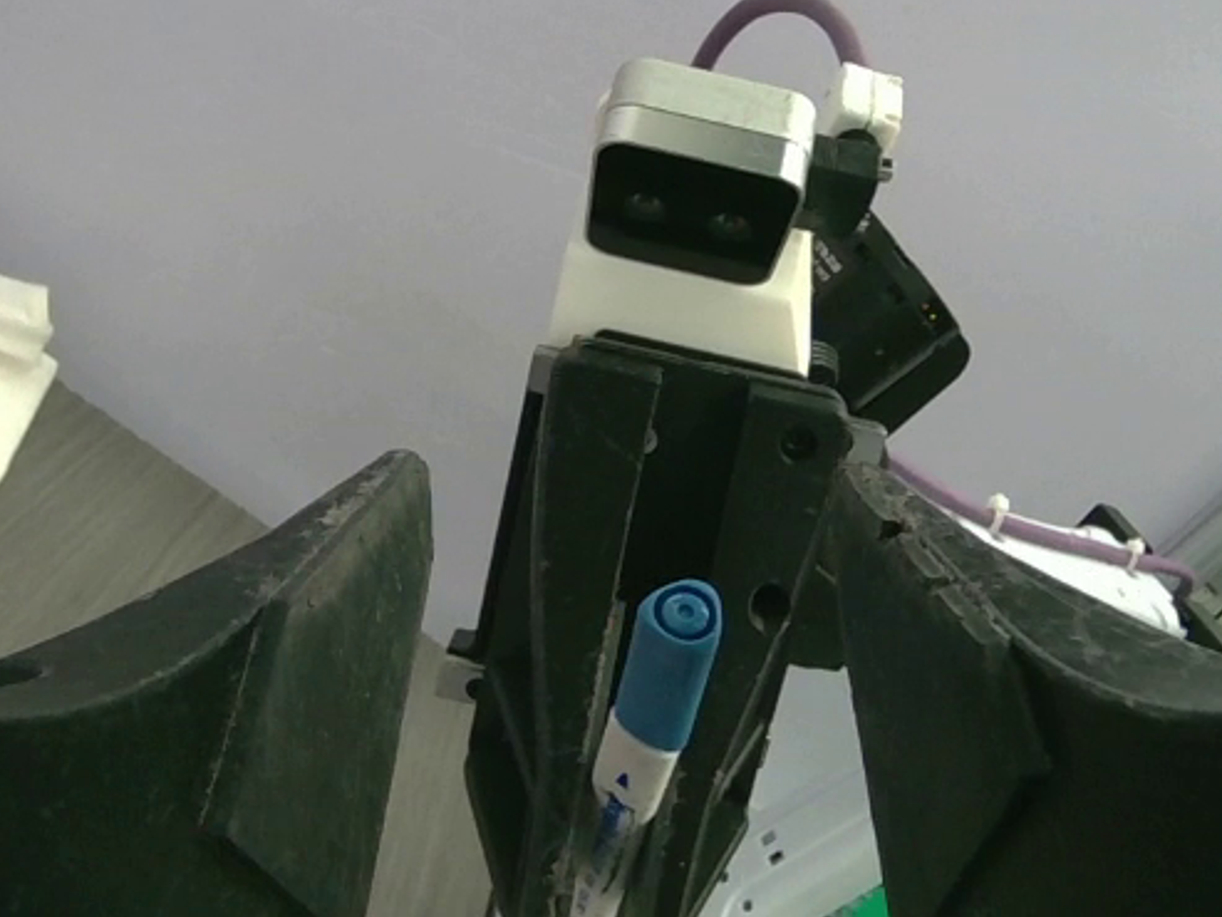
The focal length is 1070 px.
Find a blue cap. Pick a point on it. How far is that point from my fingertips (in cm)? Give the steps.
Where the fingertips would meet: at (626, 467), depth ≈ 14.9 cm
Blue cap: at (670, 685), depth ≈ 17.2 cm
Ahead = object depth - fingertip depth = 17.2 - 14.9 = 2.3 cm
Right of the fingertips ≈ 0.7 cm
Down from the fingertips ≈ 3.8 cm
Total distance = √(ahead² + right² + down²) = √(2.3² + 0.7² + 3.8²) = 4.5 cm
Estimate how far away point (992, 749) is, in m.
0.08
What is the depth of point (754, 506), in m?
0.21
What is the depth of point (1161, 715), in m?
0.05
